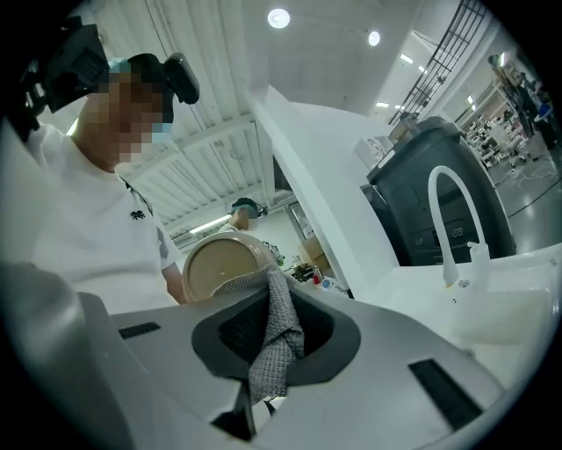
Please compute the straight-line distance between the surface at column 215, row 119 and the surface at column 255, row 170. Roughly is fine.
roughly 1.3 m
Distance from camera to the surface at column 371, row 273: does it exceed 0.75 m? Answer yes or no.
no
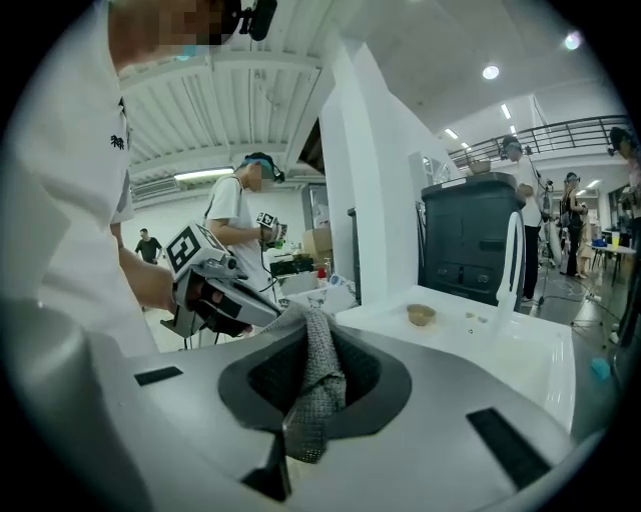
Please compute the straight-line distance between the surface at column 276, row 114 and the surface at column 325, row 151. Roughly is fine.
roughly 1.0 m
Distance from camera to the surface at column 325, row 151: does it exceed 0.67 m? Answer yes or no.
yes
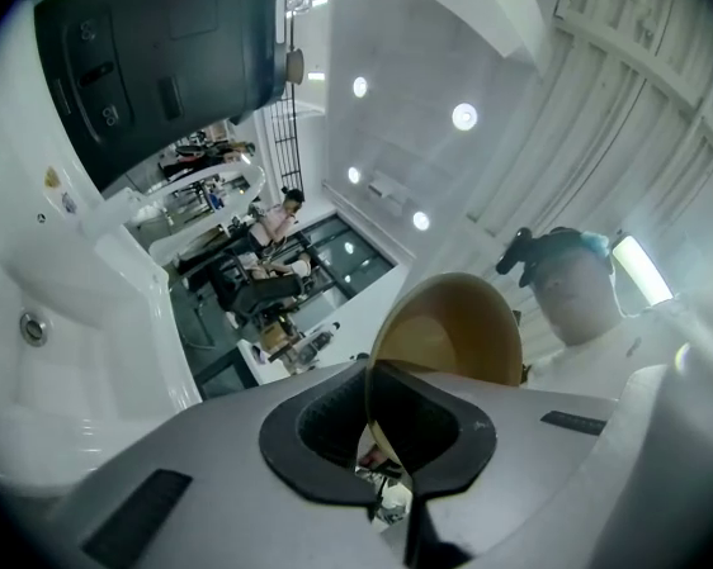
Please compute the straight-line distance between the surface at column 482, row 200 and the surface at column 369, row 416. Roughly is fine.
roughly 2.0 m
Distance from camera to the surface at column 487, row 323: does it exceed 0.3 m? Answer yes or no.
no
